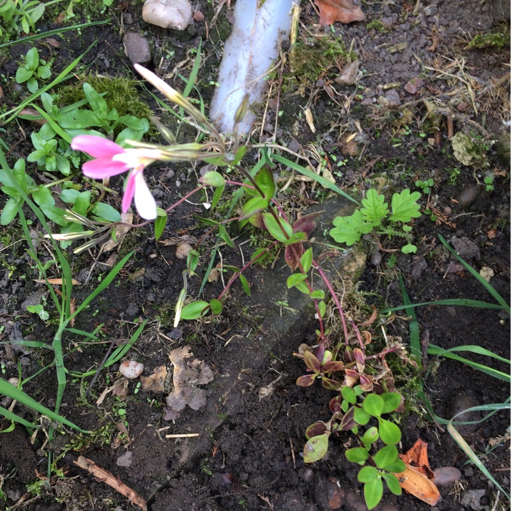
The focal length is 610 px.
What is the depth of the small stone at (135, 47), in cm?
43.8
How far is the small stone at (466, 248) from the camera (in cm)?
41.0
